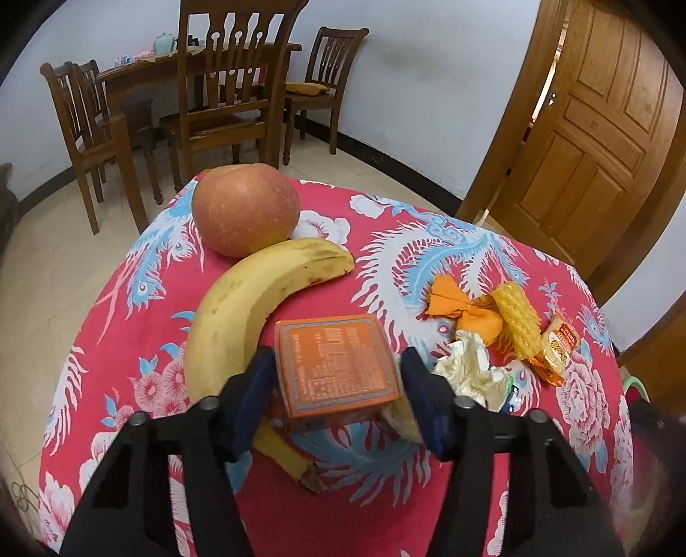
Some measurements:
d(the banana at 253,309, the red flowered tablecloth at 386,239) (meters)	0.146
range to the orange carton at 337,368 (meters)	0.104
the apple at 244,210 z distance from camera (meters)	0.146
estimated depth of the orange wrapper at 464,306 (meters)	0.177
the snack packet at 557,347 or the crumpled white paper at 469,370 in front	crumpled white paper
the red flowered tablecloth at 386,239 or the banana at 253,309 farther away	red flowered tablecloth
